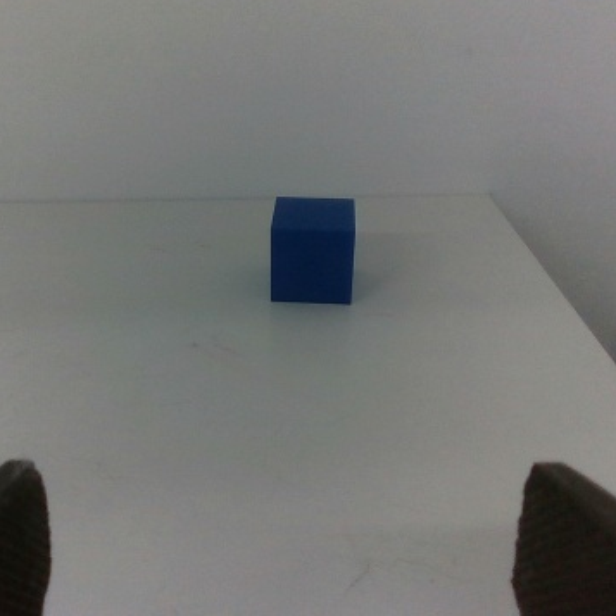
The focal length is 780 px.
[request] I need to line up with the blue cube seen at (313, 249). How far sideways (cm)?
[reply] Right: 3 cm.
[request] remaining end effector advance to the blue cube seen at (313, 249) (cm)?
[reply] 35 cm.
